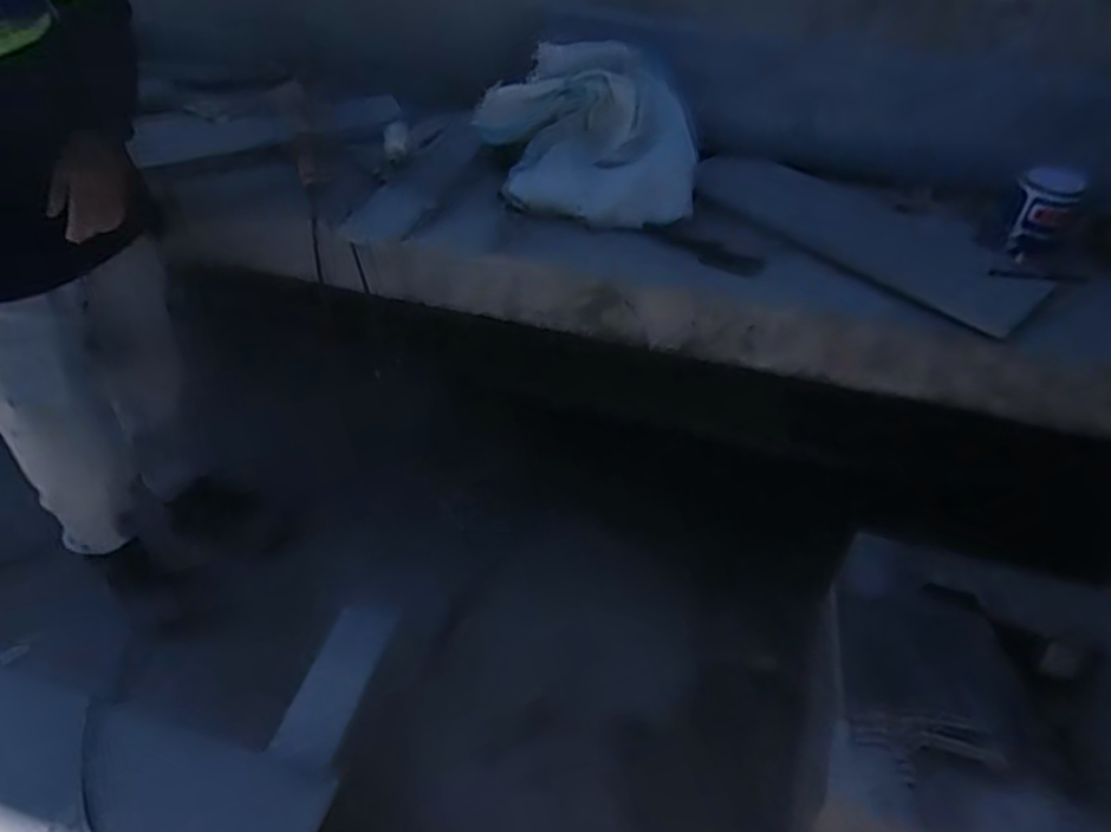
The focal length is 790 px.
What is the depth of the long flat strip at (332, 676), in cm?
132.6
